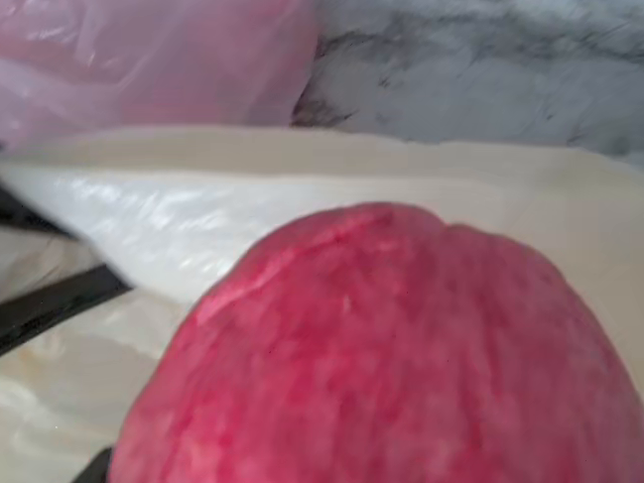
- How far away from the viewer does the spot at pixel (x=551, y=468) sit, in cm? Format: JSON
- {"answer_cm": 7.1}
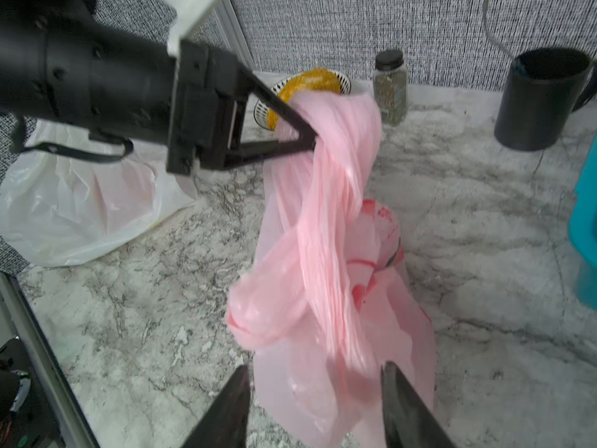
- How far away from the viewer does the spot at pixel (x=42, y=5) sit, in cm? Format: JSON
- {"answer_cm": 14.8}
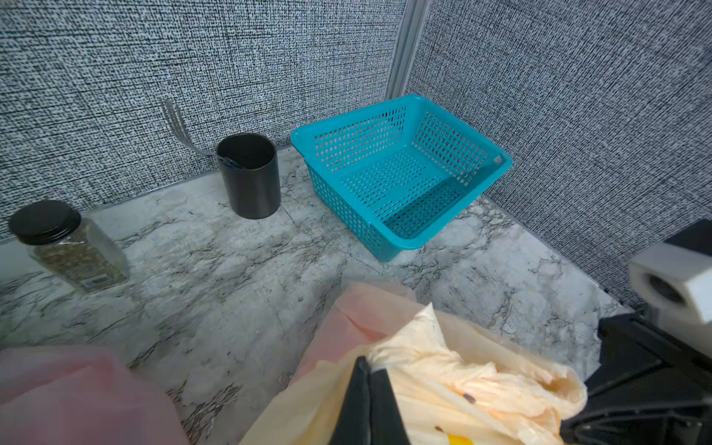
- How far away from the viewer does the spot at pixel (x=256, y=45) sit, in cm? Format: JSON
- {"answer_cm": 40.3}
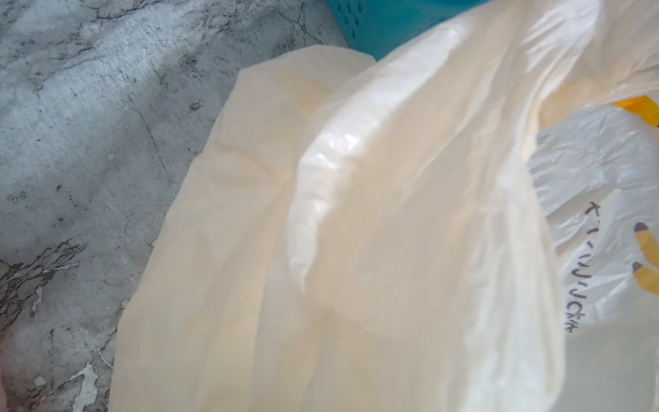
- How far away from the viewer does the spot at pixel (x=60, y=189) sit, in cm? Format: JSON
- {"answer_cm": 19.0}
